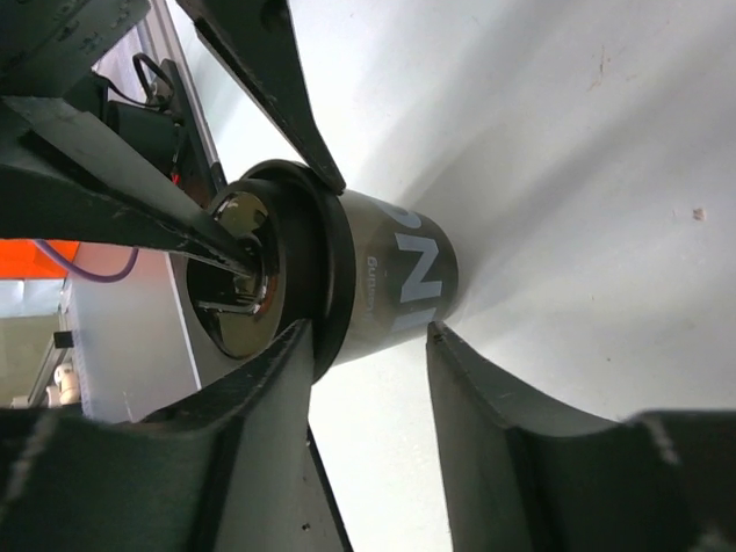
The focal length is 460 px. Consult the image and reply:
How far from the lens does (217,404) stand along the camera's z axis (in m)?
0.08

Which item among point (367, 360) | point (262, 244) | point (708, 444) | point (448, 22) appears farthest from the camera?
point (367, 360)

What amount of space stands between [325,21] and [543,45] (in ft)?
0.53

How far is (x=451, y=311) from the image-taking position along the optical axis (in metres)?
0.23

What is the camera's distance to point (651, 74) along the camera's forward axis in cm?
16.5

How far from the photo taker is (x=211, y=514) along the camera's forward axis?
6.2cm

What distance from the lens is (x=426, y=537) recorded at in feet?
0.77

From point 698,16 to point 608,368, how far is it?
0.13m

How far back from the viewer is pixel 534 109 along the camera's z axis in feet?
0.65

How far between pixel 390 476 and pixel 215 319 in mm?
141

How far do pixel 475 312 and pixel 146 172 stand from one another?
15.0 centimetres

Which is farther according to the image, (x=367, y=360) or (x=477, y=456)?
(x=367, y=360)

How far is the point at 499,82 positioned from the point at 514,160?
3.8 centimetres

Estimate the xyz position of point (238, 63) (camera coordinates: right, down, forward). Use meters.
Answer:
(-0.029, -0.048, 0.102)

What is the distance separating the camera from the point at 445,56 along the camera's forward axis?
9.07 inches

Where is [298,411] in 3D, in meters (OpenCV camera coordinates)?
(-0.018, 0.034, 0.116)

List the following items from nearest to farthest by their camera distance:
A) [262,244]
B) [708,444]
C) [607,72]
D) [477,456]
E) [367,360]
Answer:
1. [708,444]
2. [477,456]
3. [262,244]
4. [607,72]
5. [367,360]

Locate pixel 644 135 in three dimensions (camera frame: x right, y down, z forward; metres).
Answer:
(0.103, -0.053, 0.166)

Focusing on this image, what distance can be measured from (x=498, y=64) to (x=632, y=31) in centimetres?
5.6

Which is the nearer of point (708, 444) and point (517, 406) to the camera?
point (708, 444)

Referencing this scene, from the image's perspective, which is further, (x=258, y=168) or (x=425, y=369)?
(x=425, y=369)

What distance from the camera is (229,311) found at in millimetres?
169

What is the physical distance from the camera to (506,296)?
205mm
